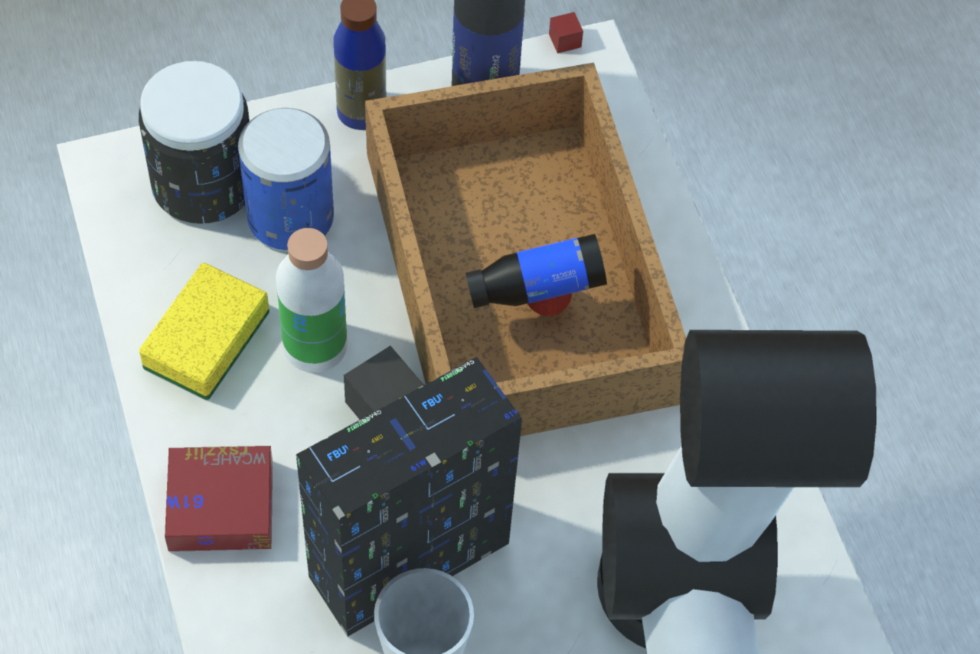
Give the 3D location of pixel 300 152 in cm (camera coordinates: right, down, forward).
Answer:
(-15.3, -14.1, 160.4)

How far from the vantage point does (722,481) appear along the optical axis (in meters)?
1.080

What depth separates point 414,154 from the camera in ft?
5.703

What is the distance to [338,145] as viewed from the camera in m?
1.744

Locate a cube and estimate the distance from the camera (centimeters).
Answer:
(378, 383), 157.1 centimeters

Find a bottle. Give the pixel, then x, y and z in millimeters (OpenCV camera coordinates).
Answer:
(358, 61), at (-110, -223, 1671)

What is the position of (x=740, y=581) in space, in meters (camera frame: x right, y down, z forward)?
(0.145, 0.147, 1.149)

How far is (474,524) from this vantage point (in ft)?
4.855

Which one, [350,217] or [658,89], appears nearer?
[350,217]

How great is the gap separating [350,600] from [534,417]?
0.226 m

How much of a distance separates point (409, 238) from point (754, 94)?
4.179 feet

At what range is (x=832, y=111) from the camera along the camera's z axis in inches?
108.96

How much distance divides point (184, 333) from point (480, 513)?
1.003 ft

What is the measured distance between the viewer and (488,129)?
1.733 meters

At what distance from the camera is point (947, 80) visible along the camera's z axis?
2.803 m

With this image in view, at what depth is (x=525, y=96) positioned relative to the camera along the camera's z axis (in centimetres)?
170.4

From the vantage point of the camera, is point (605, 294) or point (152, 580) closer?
point (605, 294)

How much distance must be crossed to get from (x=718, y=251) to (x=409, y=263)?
1.110 m

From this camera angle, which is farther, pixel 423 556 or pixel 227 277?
pixel 227 277
